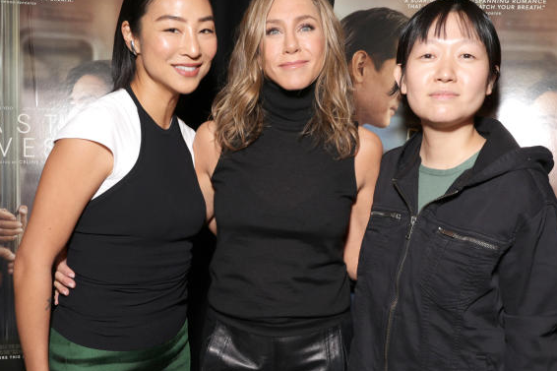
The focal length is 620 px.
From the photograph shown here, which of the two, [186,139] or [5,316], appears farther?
[5,316]

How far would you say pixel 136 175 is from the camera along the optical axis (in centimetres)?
151

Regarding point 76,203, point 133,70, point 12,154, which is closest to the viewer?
point 76,203

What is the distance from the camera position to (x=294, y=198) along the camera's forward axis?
1689 mm

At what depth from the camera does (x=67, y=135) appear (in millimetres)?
1423

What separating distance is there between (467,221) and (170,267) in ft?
2.49

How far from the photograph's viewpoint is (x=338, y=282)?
173cm

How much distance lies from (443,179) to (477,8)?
0.42 metres

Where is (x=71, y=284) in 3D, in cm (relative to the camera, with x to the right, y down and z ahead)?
(-53, 25, 155)

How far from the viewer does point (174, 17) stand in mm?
1596

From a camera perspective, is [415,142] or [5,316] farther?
[5,316]

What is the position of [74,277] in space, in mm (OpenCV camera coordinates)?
(-524, 235, 1561)

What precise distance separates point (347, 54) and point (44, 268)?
1.16m

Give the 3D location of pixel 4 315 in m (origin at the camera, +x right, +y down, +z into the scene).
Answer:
(-0.97, 0.46, 2.14)

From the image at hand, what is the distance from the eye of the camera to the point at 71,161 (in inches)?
55.1

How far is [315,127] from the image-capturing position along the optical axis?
1.77 metres

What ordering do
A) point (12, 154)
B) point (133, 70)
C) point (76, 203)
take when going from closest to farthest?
point (76, 203) → point (133, 70) → point (12, 154)

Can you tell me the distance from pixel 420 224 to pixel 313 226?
318mm

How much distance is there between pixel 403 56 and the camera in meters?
1.59

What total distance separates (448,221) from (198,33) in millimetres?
797

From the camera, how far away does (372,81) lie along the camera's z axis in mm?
2025

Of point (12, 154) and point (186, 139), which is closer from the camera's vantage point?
point (186, 139)
